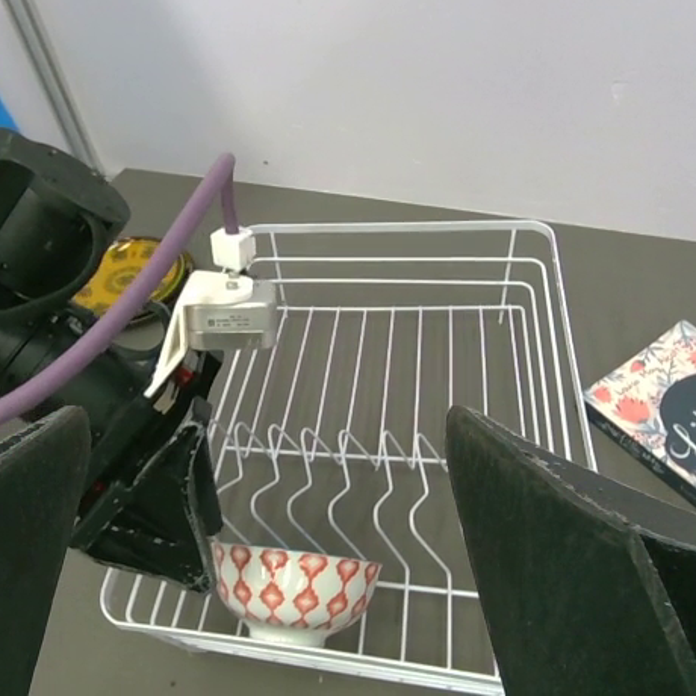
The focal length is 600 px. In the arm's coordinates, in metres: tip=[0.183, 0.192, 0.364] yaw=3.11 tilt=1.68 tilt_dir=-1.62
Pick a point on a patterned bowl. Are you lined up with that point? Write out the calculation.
Patterned bowl: pixel (297, 598)
Where the gripper would land if lowered vertically: below the image
Gap right in the image ≈ -0.023 m
Gap up in the image ≈ 0.053 m
Image right, in the arm's axes = (cos(yaw), sin(yaw)) = (cos(3.11), sin(3.11)) = (-1.000, 0.032)
Image up, in the arm's axes = (-sin(yaw), cos(yaw)) = (-0.032, -1.000)
Move = gap right × image right + gap up × image up = -0.023 × (-1.000, 0.032) + 0.053 × (-0.032, -1.000) = (0.021, -0.054) m
New position = tip + move = (0.183, 0.192) + (0.021, -0.054) = (0.204, 0.138) m
Distance to move = √(0.021² + (-0.054)²) = 0.058 m
Lined up (within 0.02 m)? 0.058 ≥ 0.02, so no
